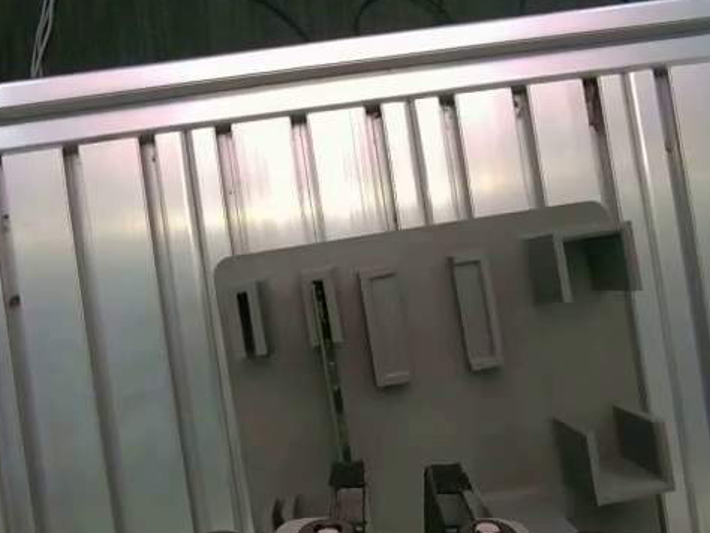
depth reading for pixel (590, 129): 0.33 m
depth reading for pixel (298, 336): 0.30 m
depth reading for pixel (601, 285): 0.30 m
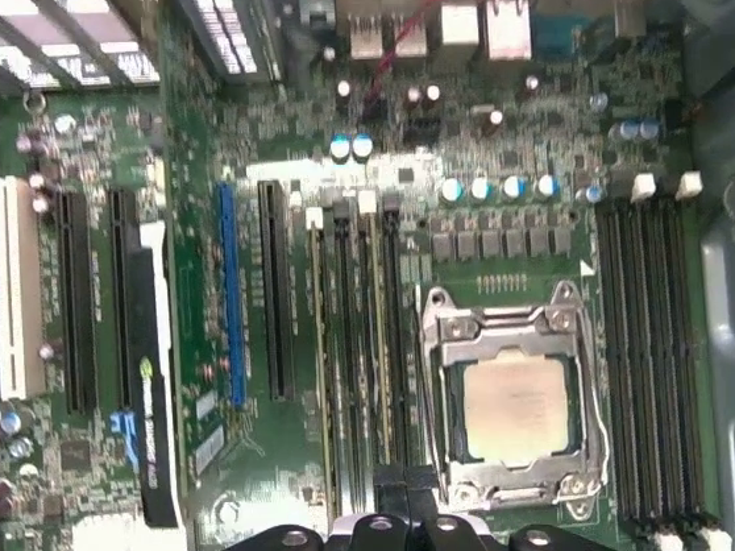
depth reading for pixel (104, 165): 0.22 m
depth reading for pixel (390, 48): 0.21 m
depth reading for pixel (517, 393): 0.21 m
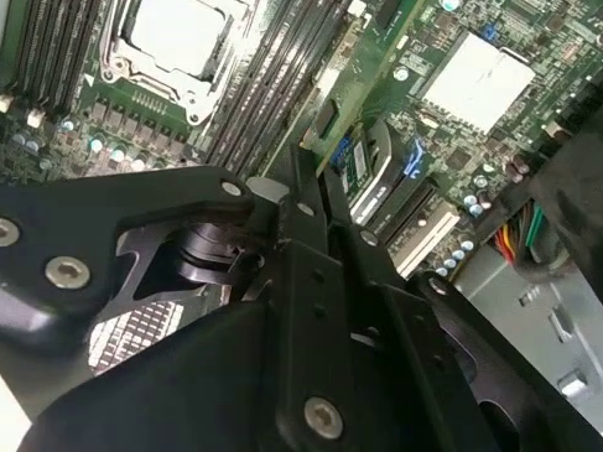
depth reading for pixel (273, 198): 0.13 m
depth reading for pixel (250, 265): 0.12 m
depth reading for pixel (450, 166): 0.31 m
